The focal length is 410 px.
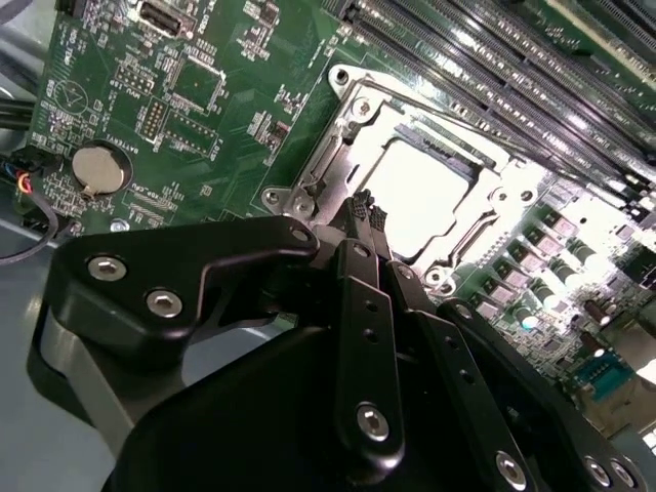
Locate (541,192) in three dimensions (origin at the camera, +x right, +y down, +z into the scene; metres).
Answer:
(0.093, -0.022, 0.175)

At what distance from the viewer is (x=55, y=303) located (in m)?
0.069

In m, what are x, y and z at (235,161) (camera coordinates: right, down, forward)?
(-0.037, -0.033, 0.166)

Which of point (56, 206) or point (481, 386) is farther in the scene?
point (56, 206)

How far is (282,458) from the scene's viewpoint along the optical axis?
0.060 meters

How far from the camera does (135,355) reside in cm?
6.8

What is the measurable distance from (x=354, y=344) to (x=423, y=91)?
0.112 metres

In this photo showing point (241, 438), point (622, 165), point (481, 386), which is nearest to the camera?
point (241, 438)

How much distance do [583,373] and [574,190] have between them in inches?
4.50

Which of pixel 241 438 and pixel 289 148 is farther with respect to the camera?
pixel 289 148

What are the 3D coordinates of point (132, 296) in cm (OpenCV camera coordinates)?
(-3.3, 0.9, 7.0)

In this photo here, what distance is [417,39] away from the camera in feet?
0.468

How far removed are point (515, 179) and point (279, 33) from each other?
11.1cm

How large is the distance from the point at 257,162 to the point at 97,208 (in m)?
0.074

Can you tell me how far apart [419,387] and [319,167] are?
9.9 cm

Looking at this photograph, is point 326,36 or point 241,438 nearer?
point 241,438

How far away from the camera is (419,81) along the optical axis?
0.151m

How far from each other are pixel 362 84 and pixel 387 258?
0.065 metres

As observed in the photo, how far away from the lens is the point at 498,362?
0.102 metres

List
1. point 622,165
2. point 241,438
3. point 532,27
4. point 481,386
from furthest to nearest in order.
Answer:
point 622,165 > point 532,27 > point 481,386 > point 241,438

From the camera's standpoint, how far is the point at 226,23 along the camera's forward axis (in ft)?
0.465

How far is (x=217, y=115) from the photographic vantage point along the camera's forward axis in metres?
0.157

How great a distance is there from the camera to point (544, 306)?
0.201 meters
